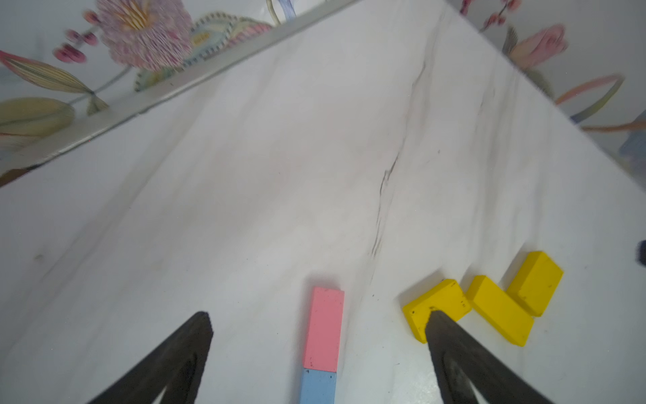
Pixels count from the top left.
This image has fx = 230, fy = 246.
**If I want the jaws centered on the pink block at column 323, row 329 vertically in the wrist view, how far up or down do I go?
A: 9.7 cm down B: 9.7 cm up**
A

**How far does the hand need to go straight ahead to be even with the pink block at column 323, row 329?
A: 4.0 cm B: 2.5 cm C: 6.5 cm D: 10.5 cm**
C

**Compute the lateral displacement of the pink block at column 323, row 329 from the center of the fingertips.**
0.3 cm right.

